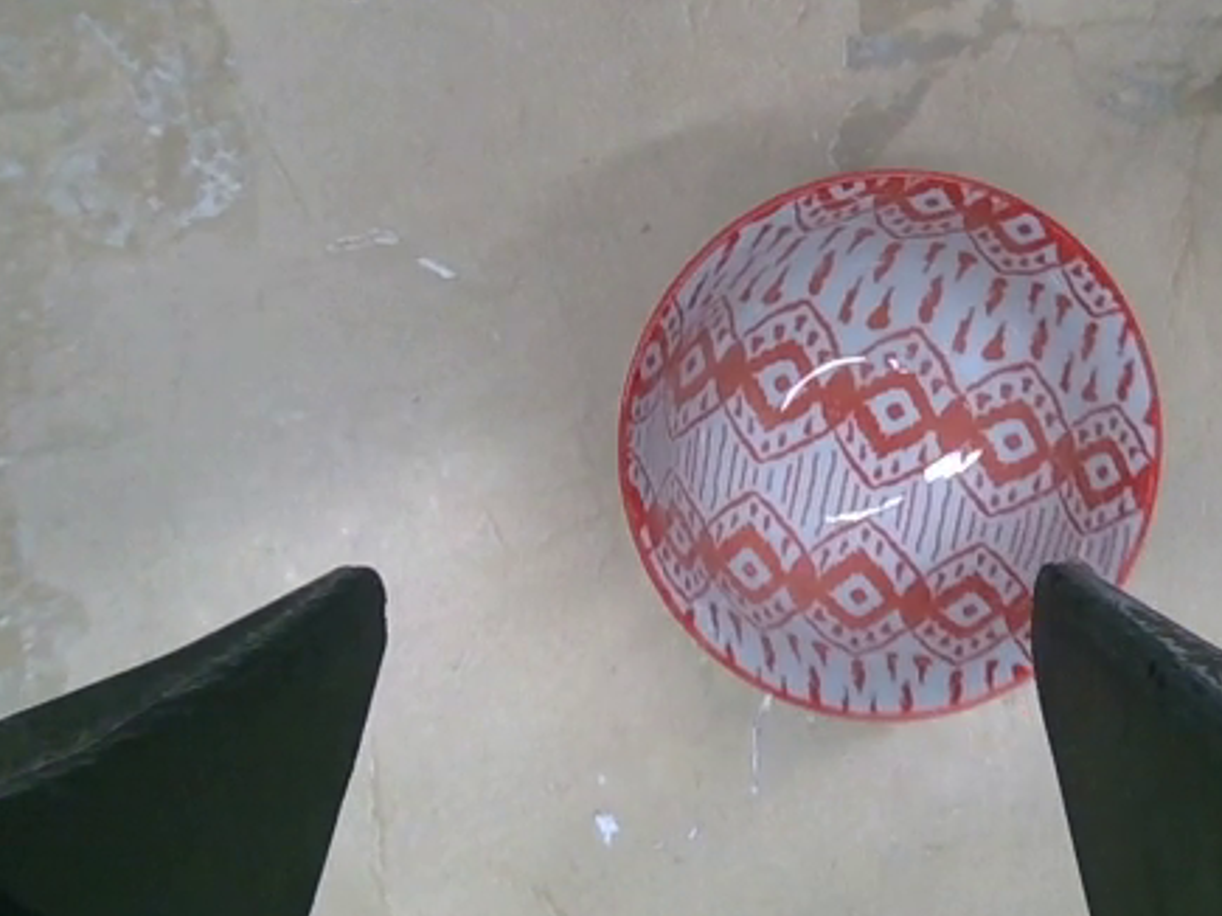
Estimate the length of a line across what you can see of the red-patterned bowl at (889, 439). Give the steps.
True span ~ 11.9 cm
Edge pixels: (693, 637), (1082, 247)
Apparent span = sqrt((1082 - 693)**2 + (637 - 247)**2) = 551 px
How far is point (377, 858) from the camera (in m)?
0.280
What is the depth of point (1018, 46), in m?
0.292
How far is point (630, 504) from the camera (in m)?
0.230
